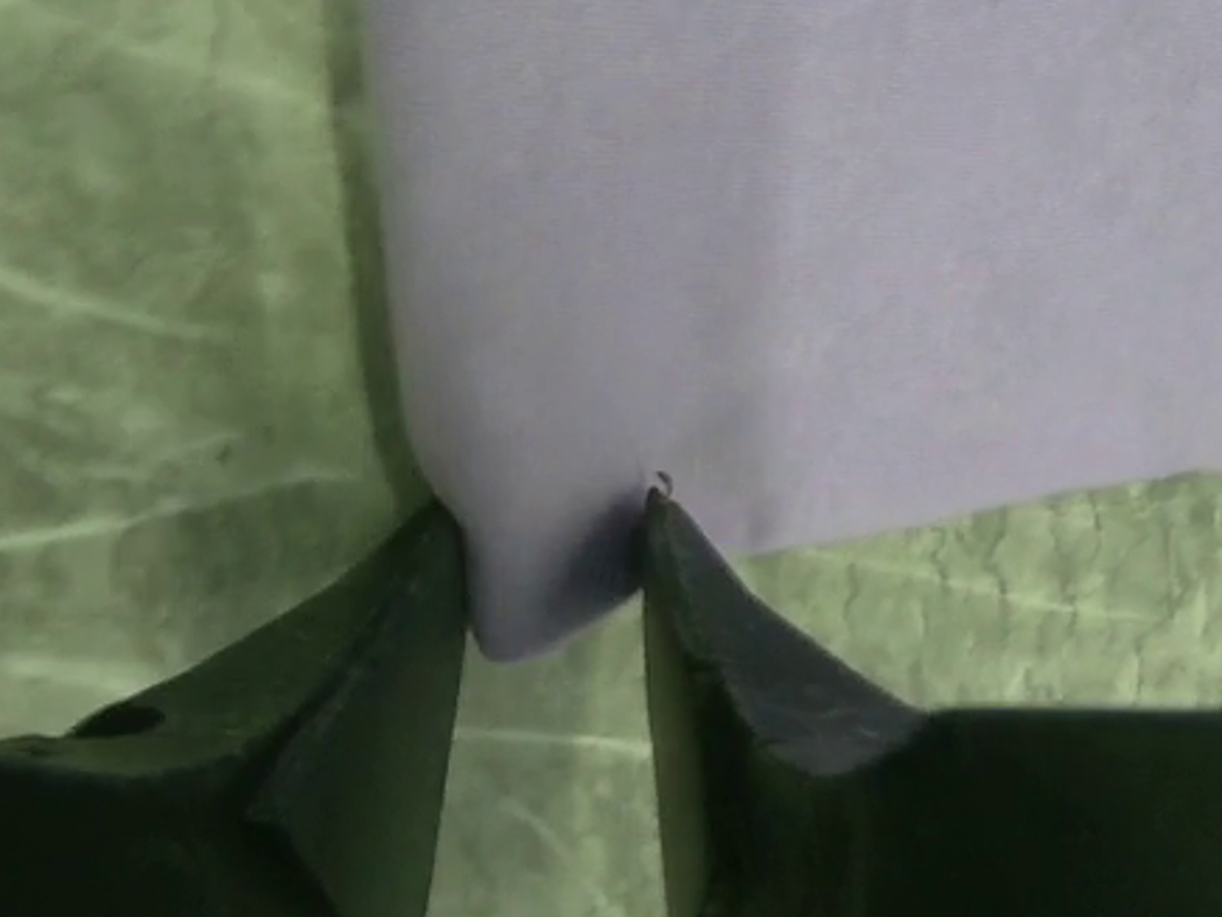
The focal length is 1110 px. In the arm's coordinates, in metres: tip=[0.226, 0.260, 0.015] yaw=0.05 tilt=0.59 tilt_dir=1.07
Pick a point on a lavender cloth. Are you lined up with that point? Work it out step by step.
Lavender cloth: at (920, 124)
Going straight down, the gripper lands at: (552, 523)
Offset right in the image ≈ 0.050 m
Offset up in the image ≈ 0.051 m
Image right, in the arm's axes = (cos(yaw), sin(yaw)) = (cos(0.05), sin(0.05)) = (0.999, 0.050)
Image up, in the arm's axes = (-sin(yaw), cos(yaw)) = (-0.050, 0.999)
Move = offset right × image right + offset up × image up = 0.050 × (0.999, 0.050) + 0.051 × (-0.050, 0.999) = (0.047, 0.053) m
Target = tip + move = (0.226, 0.260) + (0.047, 0.053) = (0.273, 0.313) m
Length of the move = √(0.047² + 0.053²) = 0.071 m
Lined up (within 0.02 m)? 0.071 ≥ 0.02, so no
